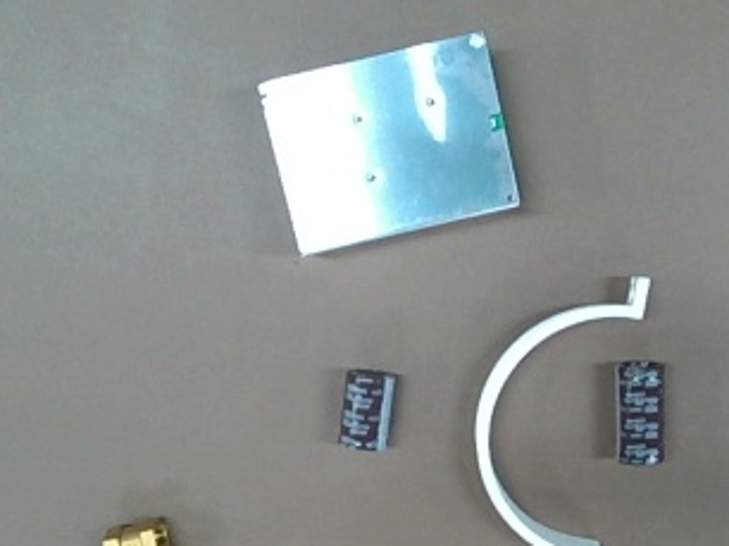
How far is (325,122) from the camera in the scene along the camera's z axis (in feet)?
1.759

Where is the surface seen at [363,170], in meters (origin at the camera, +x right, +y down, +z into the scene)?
(0.000, -0.057, 0.538)

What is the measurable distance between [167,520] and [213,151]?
0.236 m

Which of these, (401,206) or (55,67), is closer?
(401,206)

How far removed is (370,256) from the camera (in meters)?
0.580

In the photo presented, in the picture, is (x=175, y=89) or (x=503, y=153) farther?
(x=175, y=89)

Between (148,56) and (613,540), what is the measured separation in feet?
1.368

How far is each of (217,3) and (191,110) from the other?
6.4 cm

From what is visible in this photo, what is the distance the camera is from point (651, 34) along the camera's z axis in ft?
1.832

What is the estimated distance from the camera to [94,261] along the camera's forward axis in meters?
0.592

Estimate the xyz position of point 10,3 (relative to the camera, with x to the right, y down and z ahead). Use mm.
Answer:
(-206, -156, 586)

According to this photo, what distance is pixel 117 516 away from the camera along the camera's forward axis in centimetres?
60.0

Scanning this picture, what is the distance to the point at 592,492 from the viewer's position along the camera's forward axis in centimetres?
57.6

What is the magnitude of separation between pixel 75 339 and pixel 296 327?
139 millimetres

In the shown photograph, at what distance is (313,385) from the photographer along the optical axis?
58.6 centimetres

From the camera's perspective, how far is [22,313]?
0.597 meters

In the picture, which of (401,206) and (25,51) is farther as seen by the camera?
(25,51)

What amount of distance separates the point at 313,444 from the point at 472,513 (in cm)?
11.2

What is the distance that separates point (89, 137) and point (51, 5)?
7.7 cm

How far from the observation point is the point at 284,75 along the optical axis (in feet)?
1.891

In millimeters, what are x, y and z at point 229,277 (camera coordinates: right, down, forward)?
(-82, 4, 586)
